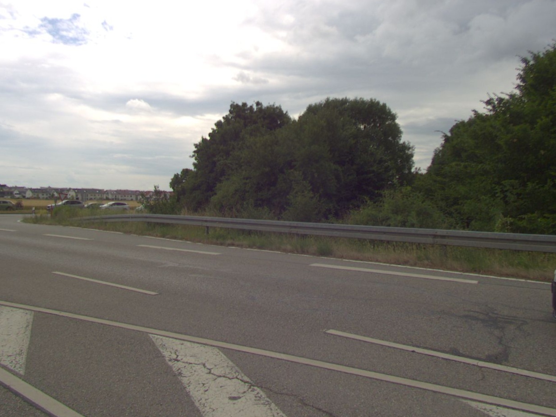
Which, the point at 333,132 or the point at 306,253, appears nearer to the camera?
the point at 306,253

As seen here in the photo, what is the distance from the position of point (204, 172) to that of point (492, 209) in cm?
2052

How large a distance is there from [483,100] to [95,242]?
13.8 meters

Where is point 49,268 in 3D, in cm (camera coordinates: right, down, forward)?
(-472, 121, 894)

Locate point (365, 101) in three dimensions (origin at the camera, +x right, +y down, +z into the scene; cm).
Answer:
(620, -750, 3308)

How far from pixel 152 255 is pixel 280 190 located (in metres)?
10.1

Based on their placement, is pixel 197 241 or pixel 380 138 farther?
pixel 380 138

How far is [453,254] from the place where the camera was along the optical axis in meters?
9.81

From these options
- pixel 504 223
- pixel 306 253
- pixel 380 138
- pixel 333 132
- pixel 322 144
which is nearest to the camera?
pixel 306 253

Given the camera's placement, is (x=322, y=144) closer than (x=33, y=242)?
No

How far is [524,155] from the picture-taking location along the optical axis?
48.6 feet

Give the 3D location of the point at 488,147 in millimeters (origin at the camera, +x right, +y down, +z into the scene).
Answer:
(7206, -2056, 16382)

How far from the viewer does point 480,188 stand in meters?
15.6

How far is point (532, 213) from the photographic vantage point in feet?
48.3

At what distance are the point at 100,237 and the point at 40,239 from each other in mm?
2027

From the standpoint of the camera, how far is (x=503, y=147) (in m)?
16.2

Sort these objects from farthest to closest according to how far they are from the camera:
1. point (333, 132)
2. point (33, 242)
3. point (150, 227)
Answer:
point (333, 132)
point (150, 227)
point (33, 242)

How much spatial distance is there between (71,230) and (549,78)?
19104mm

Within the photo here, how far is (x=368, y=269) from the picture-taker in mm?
9135

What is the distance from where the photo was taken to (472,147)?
18.4m

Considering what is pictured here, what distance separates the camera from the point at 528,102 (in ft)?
56.6

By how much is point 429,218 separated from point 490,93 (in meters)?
5.82

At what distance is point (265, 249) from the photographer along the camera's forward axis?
12.3 m
